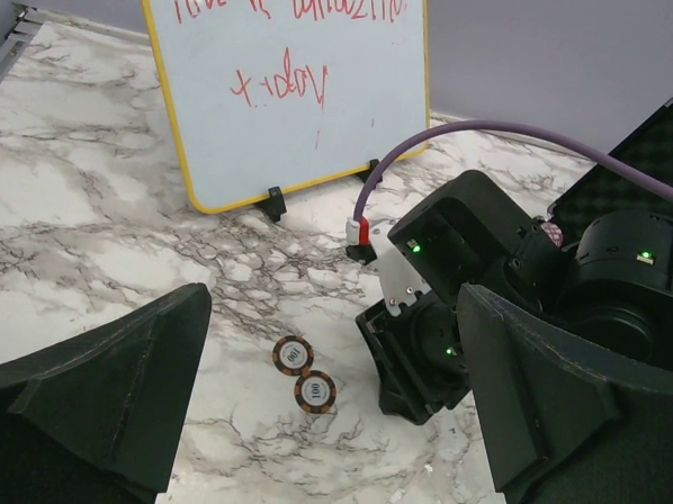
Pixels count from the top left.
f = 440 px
### With respect to the gripper, is the red-edged chip @ (293, 354) located on the left or on the right?
Looks like left.

### How far forward until the jaws are level with the whiteboard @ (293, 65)? Round it.
Roughly 37 centimetres.

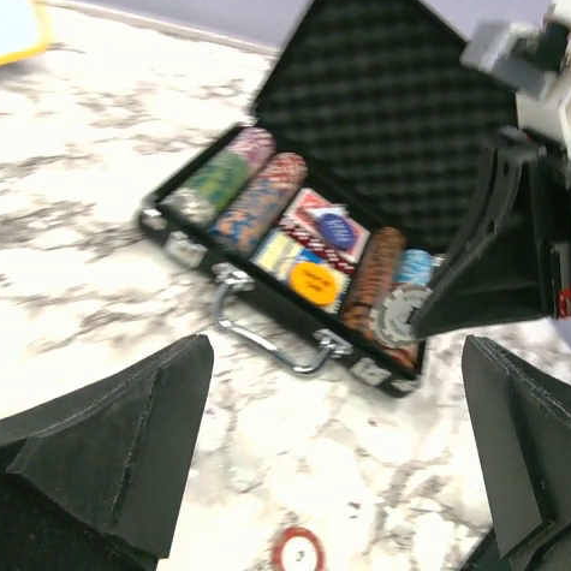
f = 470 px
### With respect to the gripper, is the red-edged chip @ (298, 552) located on the left or on the right?
Looks like left.

### How far forward until the jaws are level with the blue poker chip @ (335, 231)? Round it.
Roughly 29 centimetres.

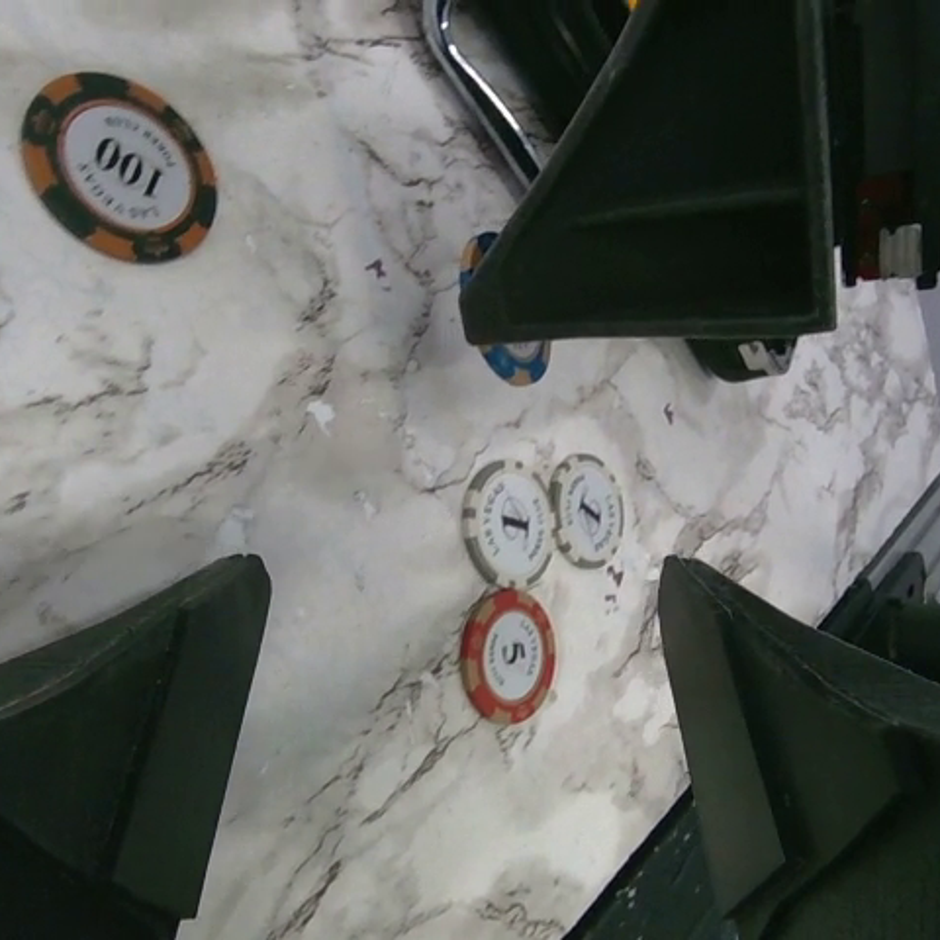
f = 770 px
### With respect to the gripper, is the red chip located on the left or on the right?
Looks like right.

### How far forward until the jaws are level with the red chip? Round it.
Roughly 3 centimetres.

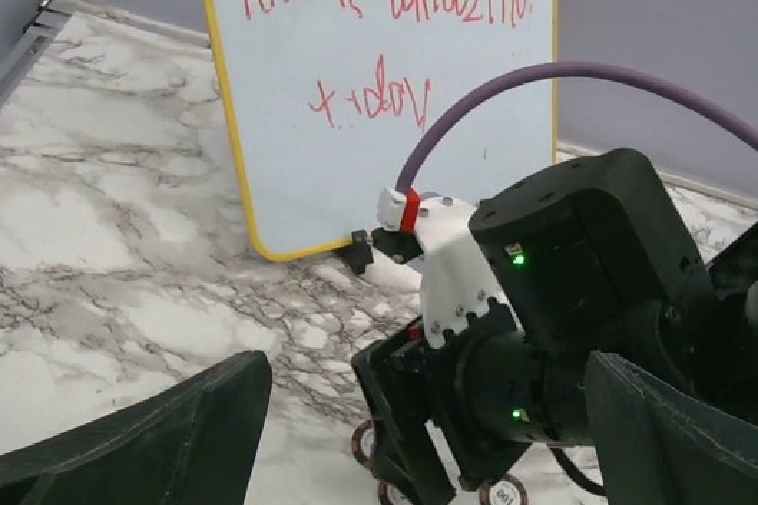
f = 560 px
### With respect to the gripper, is the red-edged chip @ (502, 499) located on the left or on the right?
Looks like right.

### How far forward until the jaws are level with the red-edged chip @ (502, 499)? Round it.
Roughly 8 centimetres.

